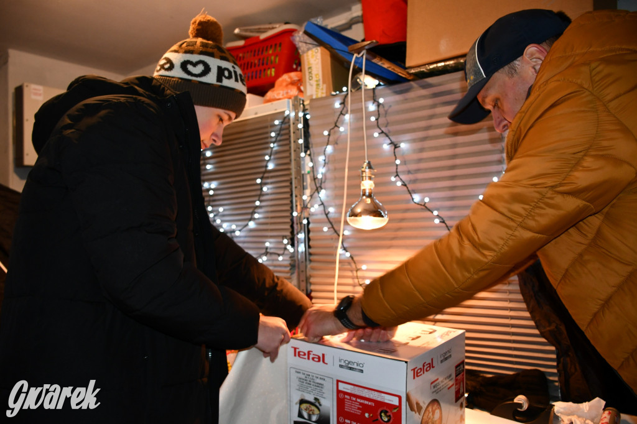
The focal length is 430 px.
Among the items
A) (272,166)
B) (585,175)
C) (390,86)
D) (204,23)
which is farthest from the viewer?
(272,166)

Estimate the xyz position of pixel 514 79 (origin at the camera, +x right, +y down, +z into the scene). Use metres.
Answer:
(0.54, -0.36, 1.17)

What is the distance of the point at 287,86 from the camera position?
2600 mm

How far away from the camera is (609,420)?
118 cm

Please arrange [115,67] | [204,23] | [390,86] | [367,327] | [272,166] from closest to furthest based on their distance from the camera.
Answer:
[367,327], [204,23], [390,86], [272,166], [115,67]

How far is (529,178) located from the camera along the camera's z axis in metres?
0.89

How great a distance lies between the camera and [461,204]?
201 cm

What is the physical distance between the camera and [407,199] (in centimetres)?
215

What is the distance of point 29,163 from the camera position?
3283 millimetres

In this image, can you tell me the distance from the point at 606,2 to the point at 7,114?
13.2 feet

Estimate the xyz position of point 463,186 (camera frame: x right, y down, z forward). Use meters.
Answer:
(0.68, -0.12, 2.00)

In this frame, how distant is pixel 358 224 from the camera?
1.72 m

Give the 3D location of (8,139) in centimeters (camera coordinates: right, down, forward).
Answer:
(-250, -58, 344)

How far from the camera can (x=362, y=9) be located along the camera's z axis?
2205mm

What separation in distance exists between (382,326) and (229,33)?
8.59 ft

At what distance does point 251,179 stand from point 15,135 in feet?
6.75

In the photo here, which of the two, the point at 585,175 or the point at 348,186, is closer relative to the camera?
the point at 585,175

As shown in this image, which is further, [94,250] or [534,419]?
[534,419]

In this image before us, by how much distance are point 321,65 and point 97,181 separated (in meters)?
1.76

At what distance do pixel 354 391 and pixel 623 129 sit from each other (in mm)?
815

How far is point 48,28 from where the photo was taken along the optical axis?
2.95 meters

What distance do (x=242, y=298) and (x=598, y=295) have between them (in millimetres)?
859

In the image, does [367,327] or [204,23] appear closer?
[367,327]
